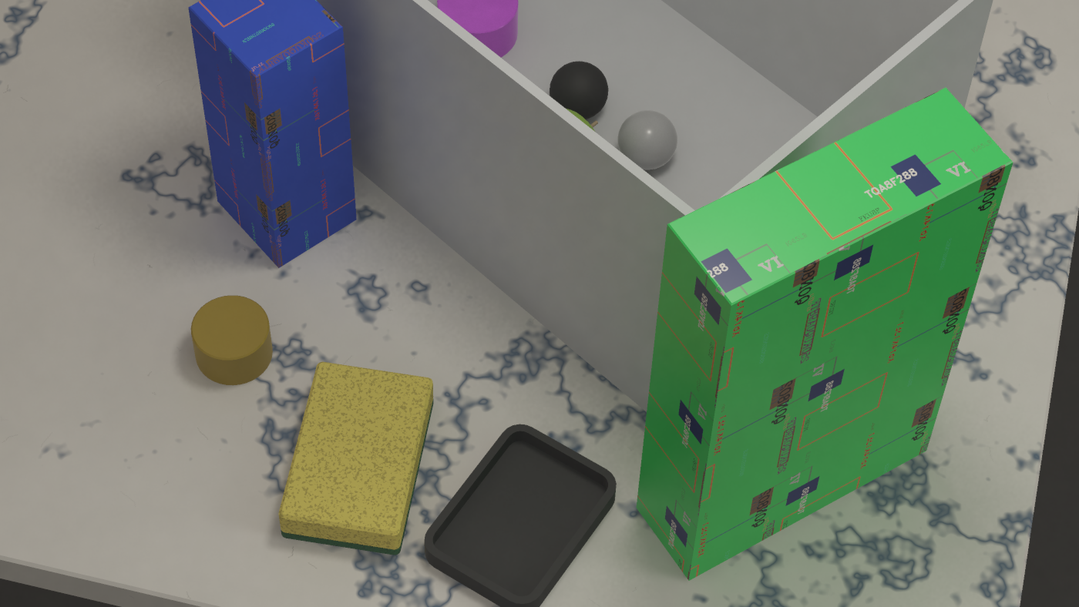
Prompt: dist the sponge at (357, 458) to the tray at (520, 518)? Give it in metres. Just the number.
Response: 0.11

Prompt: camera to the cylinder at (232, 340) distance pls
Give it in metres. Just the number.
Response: 1.49

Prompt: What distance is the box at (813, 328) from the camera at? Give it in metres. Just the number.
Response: 1.27

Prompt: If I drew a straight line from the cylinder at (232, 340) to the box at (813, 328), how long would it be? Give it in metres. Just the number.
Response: 0.40

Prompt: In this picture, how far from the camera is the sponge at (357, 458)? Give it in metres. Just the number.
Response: 1.45

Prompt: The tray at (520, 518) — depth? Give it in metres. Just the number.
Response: 1.46

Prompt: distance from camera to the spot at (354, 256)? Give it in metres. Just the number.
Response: 1.57

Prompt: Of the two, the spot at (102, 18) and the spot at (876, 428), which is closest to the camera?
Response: spot at (876, 428)

